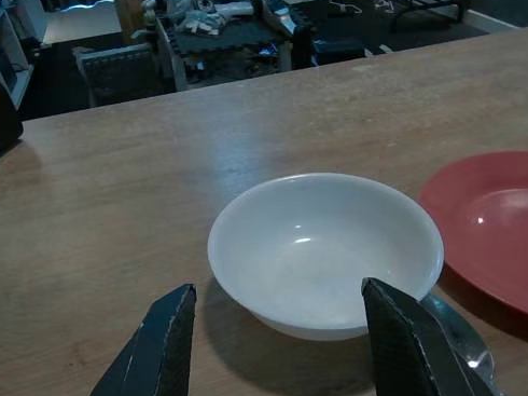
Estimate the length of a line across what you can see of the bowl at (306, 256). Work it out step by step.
Physical size ~ 14.7 cm
Edge pixels: (208, 256), (442, 256)
Size in pixels = 442 - 208 = 234 px
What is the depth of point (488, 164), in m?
0.392
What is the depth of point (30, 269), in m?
0.370
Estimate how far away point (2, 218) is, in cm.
43.3
